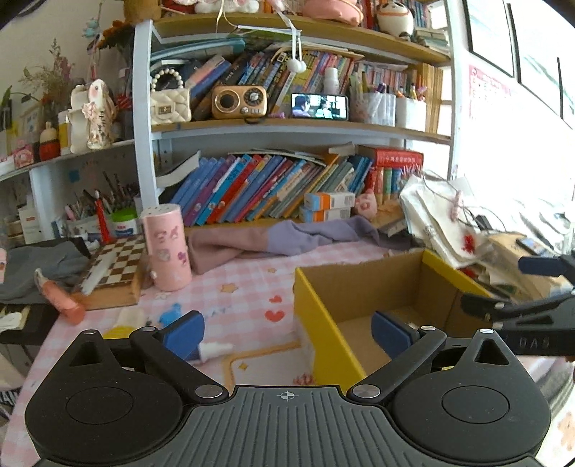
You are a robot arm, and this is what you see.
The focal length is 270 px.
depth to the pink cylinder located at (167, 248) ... 18 inches.
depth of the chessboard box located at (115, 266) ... 19 inches.
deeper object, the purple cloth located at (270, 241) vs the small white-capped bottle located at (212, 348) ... The purple cloth.
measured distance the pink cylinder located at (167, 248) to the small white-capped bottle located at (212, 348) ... 9 inches.
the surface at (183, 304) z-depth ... 18 inches.
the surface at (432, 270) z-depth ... 16 inches.
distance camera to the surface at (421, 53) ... 24 inches.
